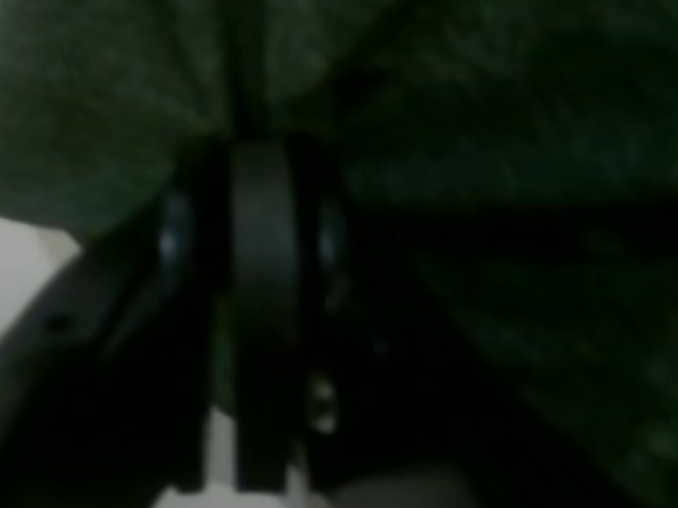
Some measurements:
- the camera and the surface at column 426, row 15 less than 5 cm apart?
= nope
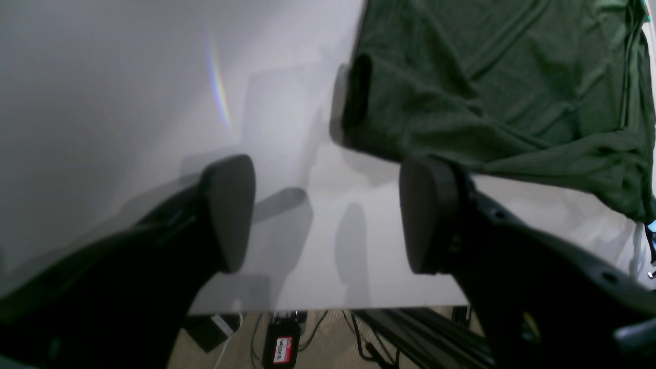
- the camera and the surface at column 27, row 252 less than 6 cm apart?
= nope
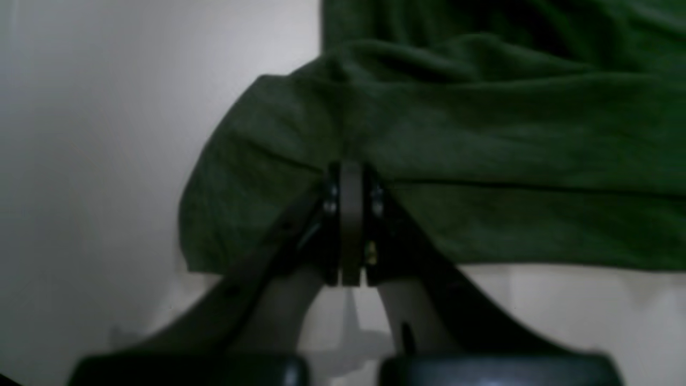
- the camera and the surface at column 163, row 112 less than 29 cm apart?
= yep
